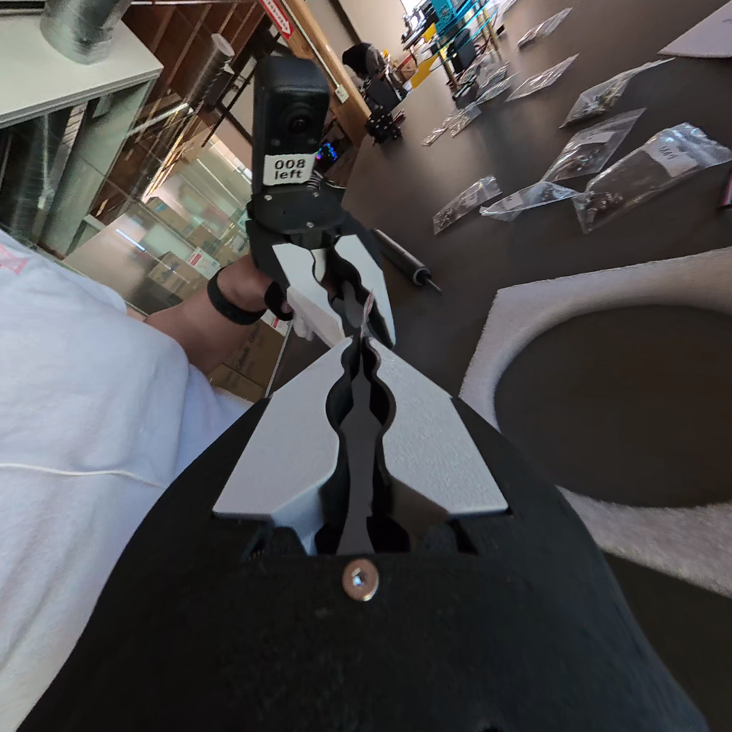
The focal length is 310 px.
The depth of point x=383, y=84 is 9 ft.
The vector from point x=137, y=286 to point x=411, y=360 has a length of 9 ft.
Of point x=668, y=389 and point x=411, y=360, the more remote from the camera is point x=411, y=360.
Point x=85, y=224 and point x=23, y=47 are 8 ft apart.
